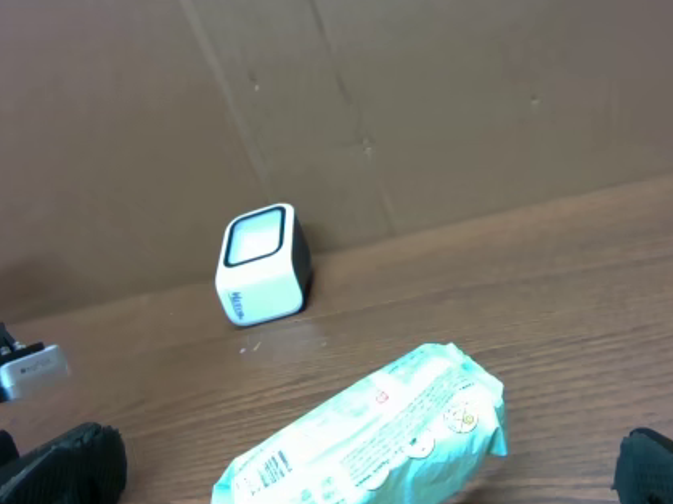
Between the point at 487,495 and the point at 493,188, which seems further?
the point at 493,188

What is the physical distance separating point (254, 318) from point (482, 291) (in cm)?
24.3

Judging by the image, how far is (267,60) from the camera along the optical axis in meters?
0.590

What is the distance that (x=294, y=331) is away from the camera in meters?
0.527

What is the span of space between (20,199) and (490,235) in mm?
671

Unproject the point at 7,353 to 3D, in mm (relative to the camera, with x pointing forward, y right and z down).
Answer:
(340, -207, 65)

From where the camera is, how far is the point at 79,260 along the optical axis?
0.816 meters

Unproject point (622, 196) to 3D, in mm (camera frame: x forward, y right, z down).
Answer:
(524, 299, -58)

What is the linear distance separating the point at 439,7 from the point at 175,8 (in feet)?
0.949

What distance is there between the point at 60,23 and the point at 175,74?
0.150m

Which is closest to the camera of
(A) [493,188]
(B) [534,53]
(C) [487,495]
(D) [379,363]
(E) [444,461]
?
(E) [444,461]

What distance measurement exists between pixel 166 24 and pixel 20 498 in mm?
622

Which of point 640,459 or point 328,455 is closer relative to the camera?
point 640,459

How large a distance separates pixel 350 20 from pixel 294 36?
0.065 meters

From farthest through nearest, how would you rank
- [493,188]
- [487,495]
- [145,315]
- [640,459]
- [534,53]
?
[145,315] → [493,188] → [534,53] → [487,495] → [640,459]

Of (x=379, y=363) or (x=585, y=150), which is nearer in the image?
(x=379, y=363)

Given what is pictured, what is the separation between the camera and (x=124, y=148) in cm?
69.7

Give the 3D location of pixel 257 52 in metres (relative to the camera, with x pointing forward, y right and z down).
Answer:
(0.589, -0.086, -0.222)

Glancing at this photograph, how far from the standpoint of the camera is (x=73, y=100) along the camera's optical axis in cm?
68.3

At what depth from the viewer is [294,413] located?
0.411 metres

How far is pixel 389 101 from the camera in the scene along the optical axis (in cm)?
57.7

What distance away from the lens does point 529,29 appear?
507mm

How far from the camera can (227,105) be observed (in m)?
0.629
